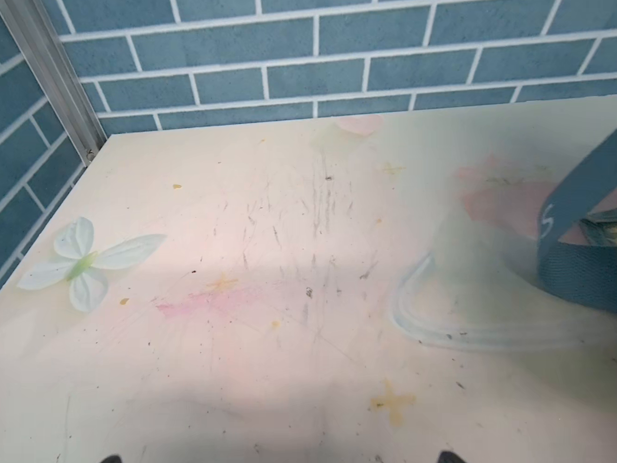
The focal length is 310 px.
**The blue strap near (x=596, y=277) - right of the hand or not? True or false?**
true

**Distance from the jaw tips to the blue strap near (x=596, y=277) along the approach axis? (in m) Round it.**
0.12

